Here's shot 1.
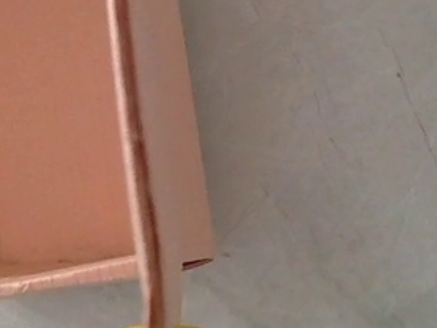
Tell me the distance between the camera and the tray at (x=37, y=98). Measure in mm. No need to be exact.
246 millimetres, roughly.
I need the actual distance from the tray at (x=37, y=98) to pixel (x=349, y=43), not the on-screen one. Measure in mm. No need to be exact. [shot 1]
They're about 124 millimetres apart.
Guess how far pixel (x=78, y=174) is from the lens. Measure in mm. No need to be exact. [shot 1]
Depth: 241 millimetres.
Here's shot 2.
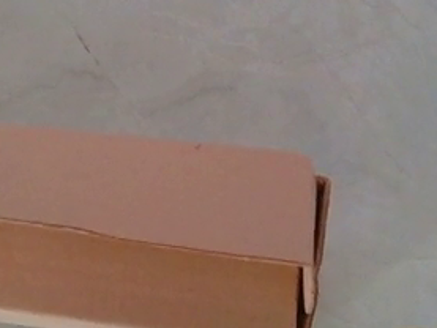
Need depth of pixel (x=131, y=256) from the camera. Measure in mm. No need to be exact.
I'd estimate 142 millimetres.
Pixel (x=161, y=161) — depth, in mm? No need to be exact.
It's about 151 millimetres away.
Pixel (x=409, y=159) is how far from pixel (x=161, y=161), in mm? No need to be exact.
Just about 134 millimetres.
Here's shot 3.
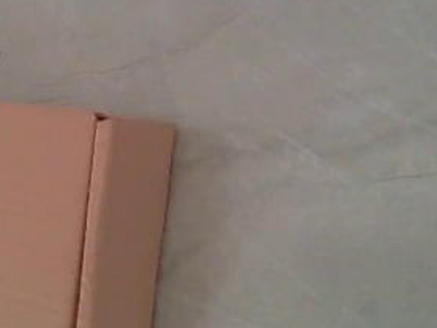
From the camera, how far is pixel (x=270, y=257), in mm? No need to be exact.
It's 200 millimetres away.
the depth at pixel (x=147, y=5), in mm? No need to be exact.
220 millimetres from the camera.
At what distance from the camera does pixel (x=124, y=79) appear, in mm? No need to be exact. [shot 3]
223 millimetres from the camera.
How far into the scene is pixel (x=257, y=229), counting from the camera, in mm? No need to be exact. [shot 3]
I'd say 202 millimetres.
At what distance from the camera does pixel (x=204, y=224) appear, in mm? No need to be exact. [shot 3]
Maybe 209 millimetres.
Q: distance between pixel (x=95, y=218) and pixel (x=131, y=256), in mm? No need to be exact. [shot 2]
About 13 millimetres.
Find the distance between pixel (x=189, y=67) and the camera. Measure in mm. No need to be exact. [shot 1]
Around 243 millimetres.
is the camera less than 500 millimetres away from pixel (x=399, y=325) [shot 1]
yes
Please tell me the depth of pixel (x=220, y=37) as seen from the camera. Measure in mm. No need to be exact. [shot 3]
208 millimetres.
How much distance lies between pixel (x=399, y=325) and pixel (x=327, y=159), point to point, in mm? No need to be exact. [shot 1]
approx 63 millimetres
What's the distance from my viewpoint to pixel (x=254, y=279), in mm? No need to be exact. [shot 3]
Close to 202 millimetres.
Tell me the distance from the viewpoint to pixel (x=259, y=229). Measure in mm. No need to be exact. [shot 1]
Depth: 235 millimetres.
